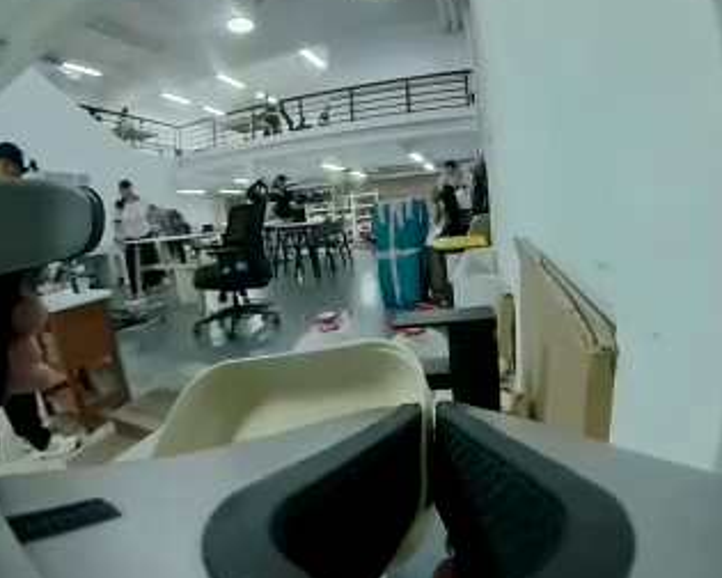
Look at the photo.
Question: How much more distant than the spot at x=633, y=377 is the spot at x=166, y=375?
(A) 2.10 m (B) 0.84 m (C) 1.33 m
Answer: (A)

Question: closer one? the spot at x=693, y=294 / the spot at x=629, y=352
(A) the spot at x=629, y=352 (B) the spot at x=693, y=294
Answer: (B)

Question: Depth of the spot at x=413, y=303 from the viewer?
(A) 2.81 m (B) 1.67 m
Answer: (A)

